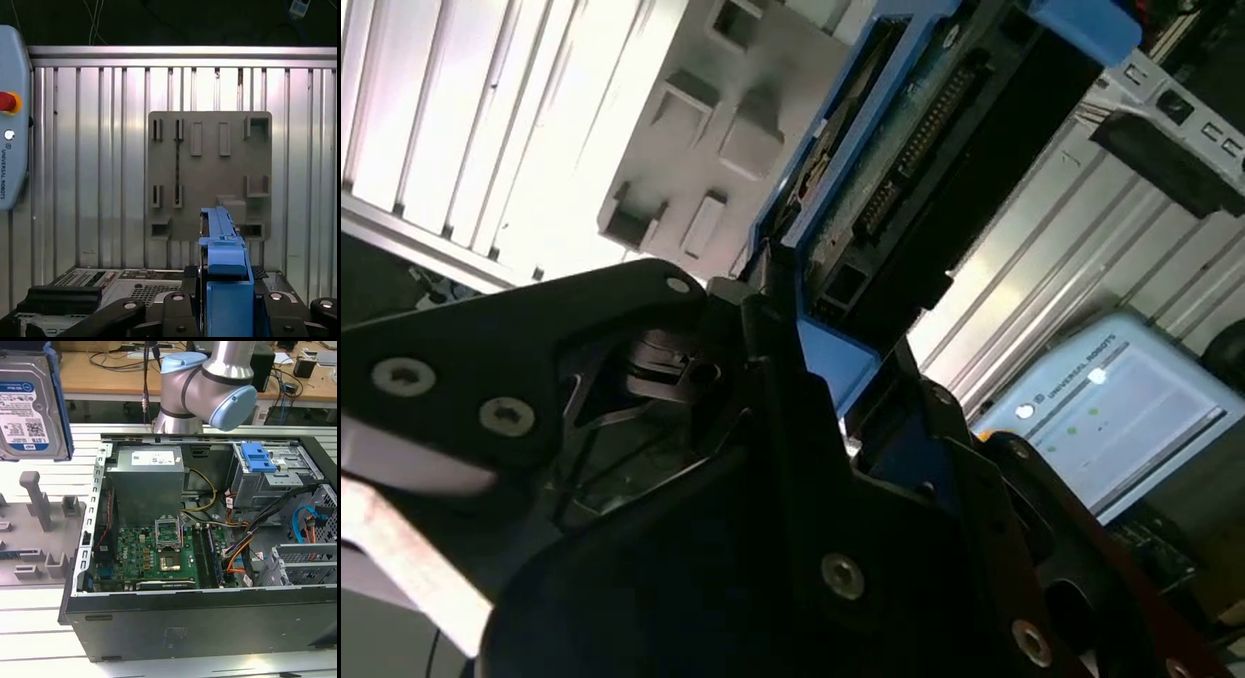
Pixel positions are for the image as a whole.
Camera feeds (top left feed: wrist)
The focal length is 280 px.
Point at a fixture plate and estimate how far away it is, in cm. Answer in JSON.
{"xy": [210, 176], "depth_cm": 46.9}
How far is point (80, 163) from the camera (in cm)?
48.2
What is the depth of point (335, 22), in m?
1.282
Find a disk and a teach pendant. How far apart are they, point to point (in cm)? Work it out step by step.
Disk: at (223, 245), depth ≈ 14.1 cm
Teach pendant: at (2, 119), depth ≈ 44.0 cm
Gap in the image plane ≈ 35.3 cm
Depth gap = 44.0 - 14.1 = 29.9 cm
Total distance = sqrt(gap in the image plane^2 + depth gap^2) = sqrt(35.3^2 + 29.9^2) = 46.3 cm
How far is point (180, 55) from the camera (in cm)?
47.6
